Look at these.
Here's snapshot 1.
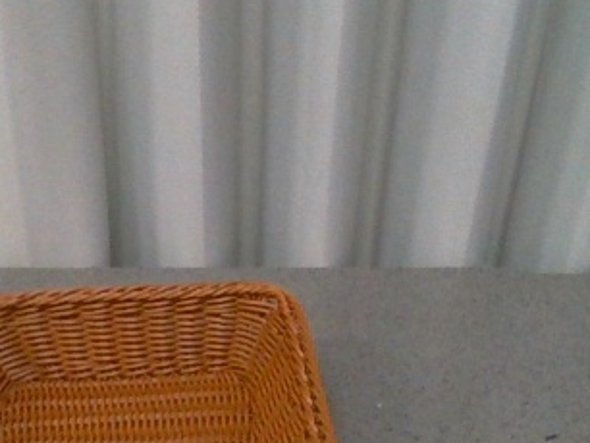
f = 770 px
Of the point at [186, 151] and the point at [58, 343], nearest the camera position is the point at [58, 343].
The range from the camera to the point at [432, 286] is 0.718 m.
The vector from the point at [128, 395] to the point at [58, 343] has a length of 0.064 m.
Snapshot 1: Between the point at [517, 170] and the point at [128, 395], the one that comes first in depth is the point at [128, 395].
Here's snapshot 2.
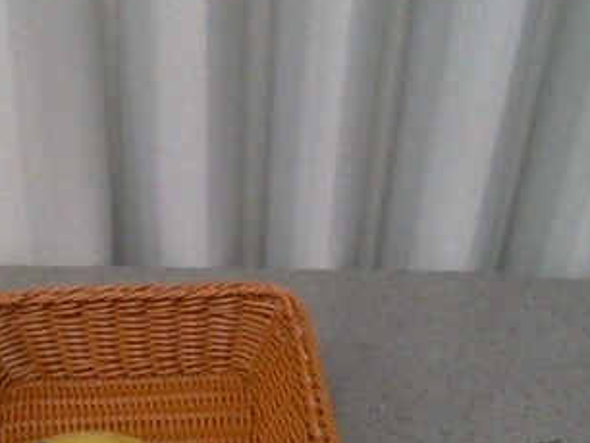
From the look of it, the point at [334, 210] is 0.715 m from the camera.
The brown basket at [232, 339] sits 0.553 m from the camera.
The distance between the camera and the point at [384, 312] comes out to 0.671 m.
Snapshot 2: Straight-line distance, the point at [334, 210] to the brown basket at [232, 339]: 0.204 m.
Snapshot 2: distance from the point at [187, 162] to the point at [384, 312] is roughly 0.217 m
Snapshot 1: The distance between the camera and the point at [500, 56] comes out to 0.661 m.
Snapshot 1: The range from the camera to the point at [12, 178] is 0.667 m.
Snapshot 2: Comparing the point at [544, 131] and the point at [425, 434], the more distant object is the point at [544, 131].
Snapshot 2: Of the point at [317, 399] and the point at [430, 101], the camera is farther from the point at [430, 101].
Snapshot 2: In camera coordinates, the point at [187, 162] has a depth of 0.686 m.
